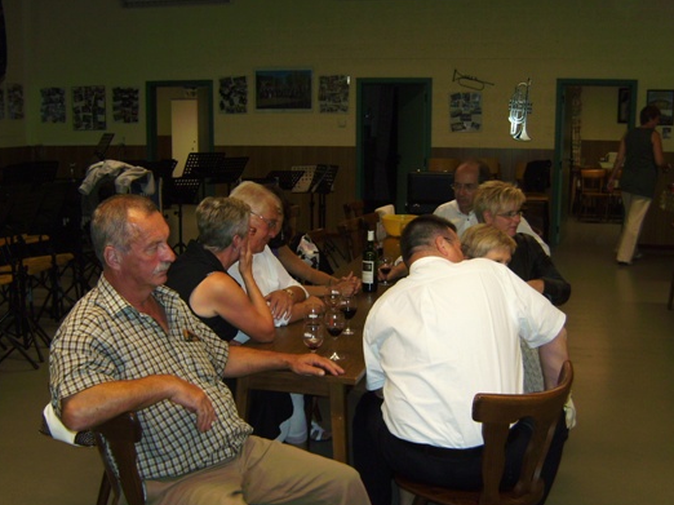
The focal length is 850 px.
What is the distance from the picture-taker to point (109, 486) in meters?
3.09

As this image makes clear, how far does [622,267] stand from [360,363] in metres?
7.30

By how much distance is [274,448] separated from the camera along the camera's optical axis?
8.51ft

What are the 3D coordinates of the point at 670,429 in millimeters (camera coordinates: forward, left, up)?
(4451, -1732, -919)

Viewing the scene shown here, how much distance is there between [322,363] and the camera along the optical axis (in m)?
2.80

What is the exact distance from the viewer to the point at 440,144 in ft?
38.1

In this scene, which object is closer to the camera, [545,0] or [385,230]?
[385,230]

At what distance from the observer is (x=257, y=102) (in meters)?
11.9

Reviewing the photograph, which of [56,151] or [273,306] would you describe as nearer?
[273,306]

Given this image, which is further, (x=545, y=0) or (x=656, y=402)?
(x=545, y=0)

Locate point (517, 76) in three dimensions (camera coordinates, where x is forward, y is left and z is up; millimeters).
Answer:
(11254, -2372, 2314)

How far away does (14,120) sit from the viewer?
1220 centimetres

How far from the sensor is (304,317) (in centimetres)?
348

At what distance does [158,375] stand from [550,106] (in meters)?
9.81

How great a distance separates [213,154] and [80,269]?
3.08 m

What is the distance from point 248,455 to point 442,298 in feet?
2.45

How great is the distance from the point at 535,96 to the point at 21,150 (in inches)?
288

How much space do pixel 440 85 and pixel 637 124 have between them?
2566 millimetres

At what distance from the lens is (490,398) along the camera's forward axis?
227 cm

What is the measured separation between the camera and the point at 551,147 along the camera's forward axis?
11343 mm

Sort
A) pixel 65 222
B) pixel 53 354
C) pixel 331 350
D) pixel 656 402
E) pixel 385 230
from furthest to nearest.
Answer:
1. pixel 65 222
2. pixel 385 230
3. pixel 656 402
4. pixel 331 350
5. pixel 53 354

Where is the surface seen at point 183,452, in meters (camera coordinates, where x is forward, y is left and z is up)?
(2.35, 0.43, -0.56)

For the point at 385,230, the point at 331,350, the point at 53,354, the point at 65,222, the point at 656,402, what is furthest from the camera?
the point at 65,222
